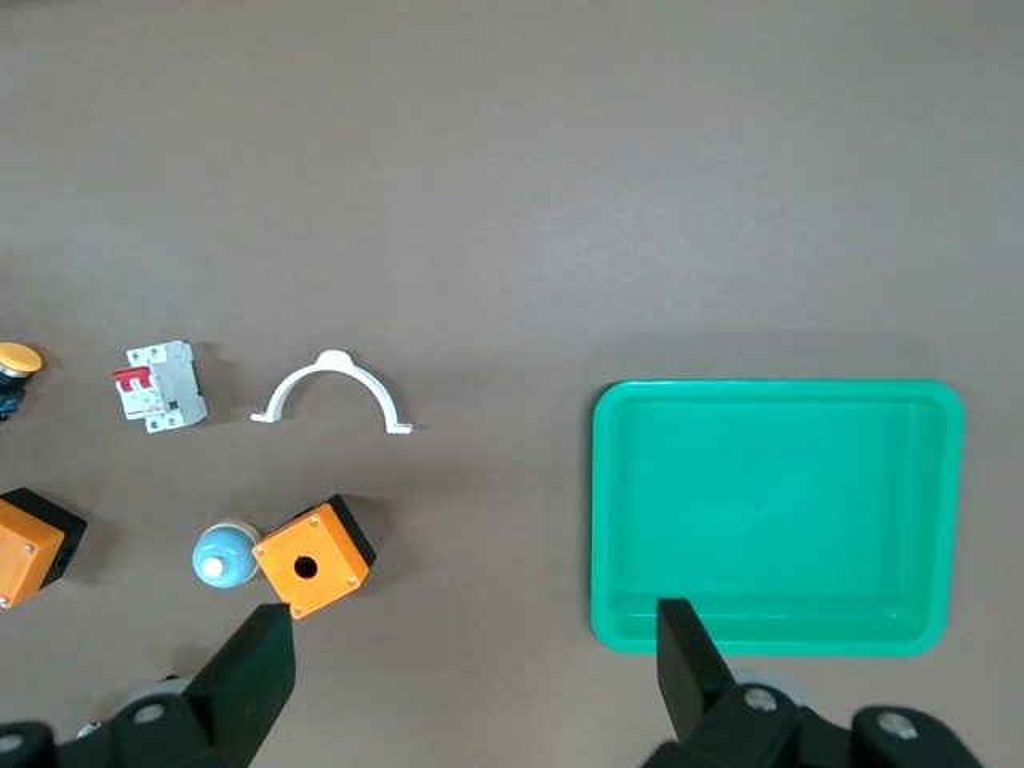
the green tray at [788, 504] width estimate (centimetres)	32
